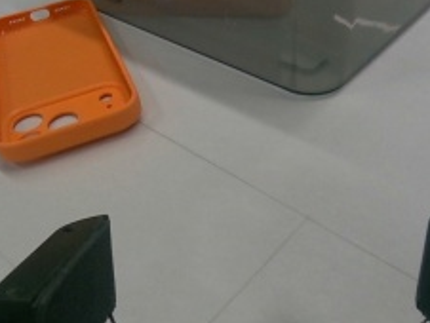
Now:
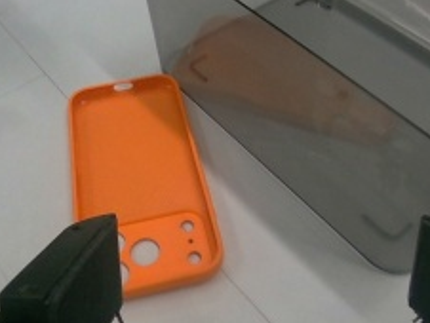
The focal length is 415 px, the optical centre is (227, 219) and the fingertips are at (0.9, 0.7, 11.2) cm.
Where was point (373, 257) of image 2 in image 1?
[293, 84]
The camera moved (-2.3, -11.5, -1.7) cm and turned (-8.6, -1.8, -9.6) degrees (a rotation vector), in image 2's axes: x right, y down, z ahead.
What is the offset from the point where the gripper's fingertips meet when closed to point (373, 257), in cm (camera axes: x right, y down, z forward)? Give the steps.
Same point in image 1: (293, 84)
Lens distortion: small
Without the rotation = (293, 84) rotated by (8.6, 1.8, 9.6) degrees = (339, 25)
Disparity in y = 25 - 257 = -232 px
Pixels from centre = 25 - 219 = -194 px
Depth = (focal length * move down - pixels from centre * move ahead) / disparity = (415 * (-11.5) - (-194) * (-1.7)) / (-232) = (-4772.5 - 329.8) / (-232) = -5102.3 / (-232) = 22.0 cm
Right of the camera = (x - centre x) * depth / focal length = (373 - 227) * 22.0 / 415 = 7.7 cm
Down from the camera = (y - centre y) * depth / focal length = (257 - 219) * 22.0 / 415 = 2.0 cm
Offset = (right, down, depth) - fingertips = (7.7, 2.0, 22.0) - (0.9, 0.7, 11.2) = (6.8, 1.3, 10.8) cm
If I closed now, would that point be between the fingertips? no
